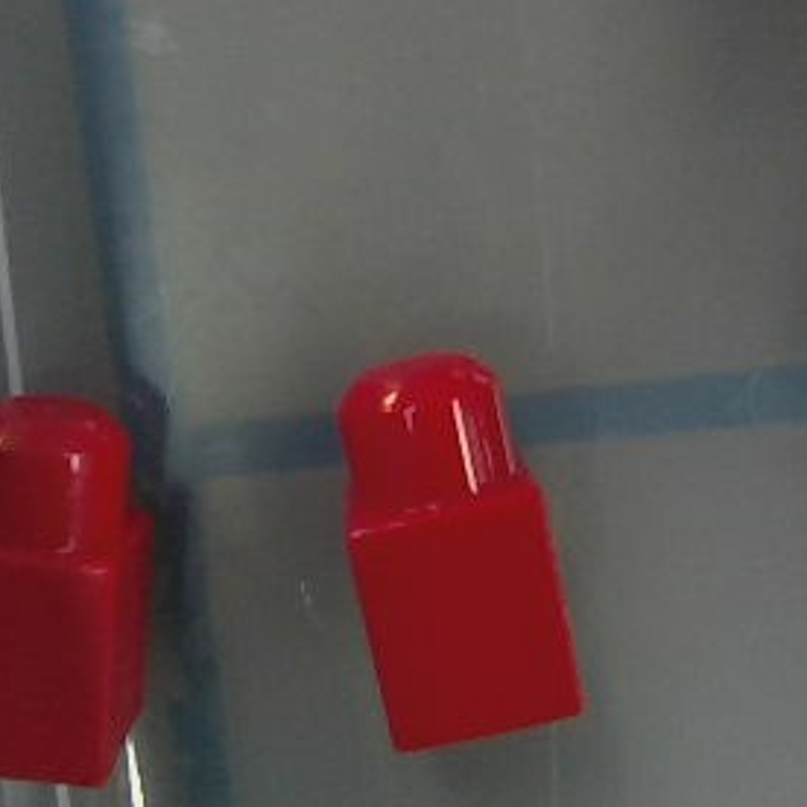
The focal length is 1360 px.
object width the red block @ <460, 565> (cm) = 3
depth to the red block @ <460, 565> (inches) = 8
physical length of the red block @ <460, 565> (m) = 0.06
